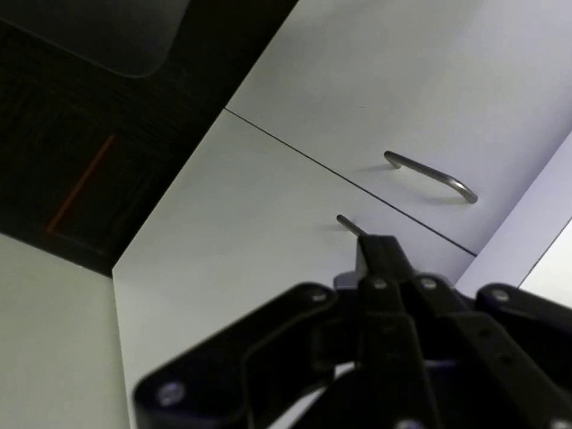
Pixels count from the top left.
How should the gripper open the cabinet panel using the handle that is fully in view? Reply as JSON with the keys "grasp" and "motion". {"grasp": "Close the fingers around the middle of the bar, with one finger on each side of it", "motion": "Pull gently away from the panel, and stop if it resists"}
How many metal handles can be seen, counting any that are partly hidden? There are two metal handles, one of them partly hidden by the gripper.
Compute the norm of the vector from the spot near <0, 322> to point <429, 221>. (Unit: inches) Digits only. 24.7
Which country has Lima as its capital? Peru
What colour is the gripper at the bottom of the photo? The gripper is black.
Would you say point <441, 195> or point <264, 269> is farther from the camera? point <264, 269>
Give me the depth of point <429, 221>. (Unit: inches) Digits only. 15.5
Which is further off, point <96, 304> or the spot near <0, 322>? point <96, 304>
